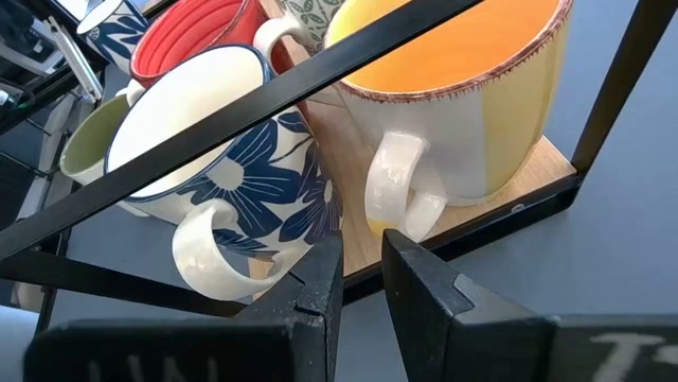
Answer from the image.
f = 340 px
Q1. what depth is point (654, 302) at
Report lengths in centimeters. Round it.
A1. I'd estimate 18 cm.

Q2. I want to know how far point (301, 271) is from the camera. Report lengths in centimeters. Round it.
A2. Looks like 8 cm.

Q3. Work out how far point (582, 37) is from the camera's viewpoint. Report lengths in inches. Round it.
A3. Somewhere near 10 in.

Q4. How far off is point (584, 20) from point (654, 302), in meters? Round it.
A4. That's roughly 0.22 m.

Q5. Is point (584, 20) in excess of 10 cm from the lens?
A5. yes

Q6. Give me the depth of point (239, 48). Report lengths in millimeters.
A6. Around 165 mm.

